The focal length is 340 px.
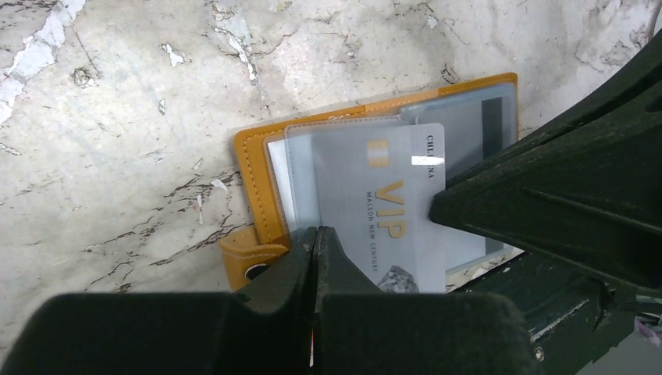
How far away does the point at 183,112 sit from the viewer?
0.128m

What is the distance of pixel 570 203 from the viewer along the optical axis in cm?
12.0

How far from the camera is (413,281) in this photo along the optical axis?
163mm

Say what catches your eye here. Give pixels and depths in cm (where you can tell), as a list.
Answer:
- vip credit card [382, 211]: 15.1 cm
- card holder [251, 176]: 13.9 cm
- clear sleeve [300, 180]
- marble table [117, 117]: 11.9 cm

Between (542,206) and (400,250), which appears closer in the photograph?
(542,206)

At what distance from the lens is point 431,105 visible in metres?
0.160

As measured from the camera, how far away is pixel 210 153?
134 mm

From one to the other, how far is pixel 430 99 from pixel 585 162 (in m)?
0.072

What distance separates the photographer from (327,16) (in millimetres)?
149

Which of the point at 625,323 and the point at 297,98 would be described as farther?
the point at 625,323

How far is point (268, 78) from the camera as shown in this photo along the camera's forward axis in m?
0.141

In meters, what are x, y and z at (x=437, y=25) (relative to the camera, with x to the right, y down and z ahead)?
(0.054, -0.087, 0.176)

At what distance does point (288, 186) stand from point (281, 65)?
0.051 metres

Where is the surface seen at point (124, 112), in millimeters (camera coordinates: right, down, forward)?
(-75, -29, 120)

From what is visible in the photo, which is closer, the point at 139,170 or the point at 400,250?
the point at 139,170

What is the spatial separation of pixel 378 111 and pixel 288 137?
4.6cm

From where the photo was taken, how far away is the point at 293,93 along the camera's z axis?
0.146 m

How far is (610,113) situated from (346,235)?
106 millimetres
